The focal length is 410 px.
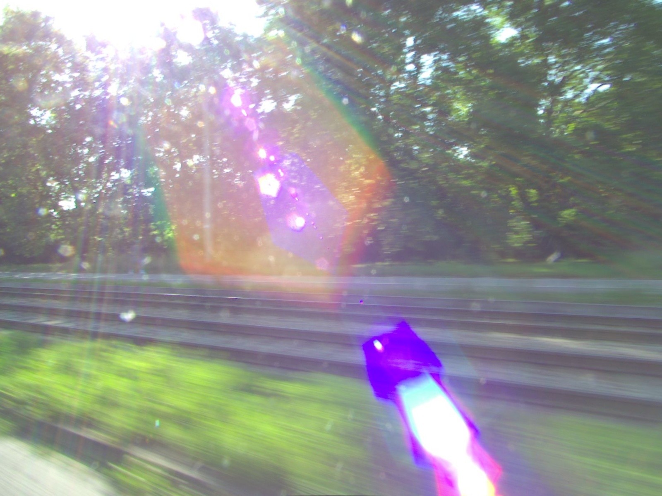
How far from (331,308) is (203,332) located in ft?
10.9

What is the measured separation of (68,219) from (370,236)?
2539 centimetres

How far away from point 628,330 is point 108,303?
1205 centimetres

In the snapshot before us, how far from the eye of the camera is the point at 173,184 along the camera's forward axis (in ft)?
103

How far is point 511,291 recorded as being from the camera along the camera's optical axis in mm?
10597

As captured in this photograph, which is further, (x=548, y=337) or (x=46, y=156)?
(x=46, y=156)

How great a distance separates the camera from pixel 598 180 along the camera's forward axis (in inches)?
798

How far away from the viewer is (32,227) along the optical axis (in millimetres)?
30214

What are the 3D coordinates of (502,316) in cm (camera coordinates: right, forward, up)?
(336, 794, -129)

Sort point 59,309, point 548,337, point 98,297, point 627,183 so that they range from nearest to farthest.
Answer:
point 548,337 < point 59,309 < point 98,297 < point 627,183

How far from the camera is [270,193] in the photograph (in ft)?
93.4

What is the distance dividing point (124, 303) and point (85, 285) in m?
6.13

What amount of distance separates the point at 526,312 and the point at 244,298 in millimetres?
7480

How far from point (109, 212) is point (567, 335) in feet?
114

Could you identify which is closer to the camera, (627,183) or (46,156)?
(627,183)

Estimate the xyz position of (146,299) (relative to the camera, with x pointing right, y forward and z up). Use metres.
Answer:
(-5.83, 12.79, -1.55)

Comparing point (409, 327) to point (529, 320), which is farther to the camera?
point (529, 320)

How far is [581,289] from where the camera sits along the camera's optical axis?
10.5 metres

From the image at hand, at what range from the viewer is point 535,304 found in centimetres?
834

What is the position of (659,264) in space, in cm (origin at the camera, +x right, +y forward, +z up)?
(1016, 1255, -50)

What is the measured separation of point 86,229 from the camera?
3243cm

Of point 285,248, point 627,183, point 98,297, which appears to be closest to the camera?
point 98,297

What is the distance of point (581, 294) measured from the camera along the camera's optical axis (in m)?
8.94
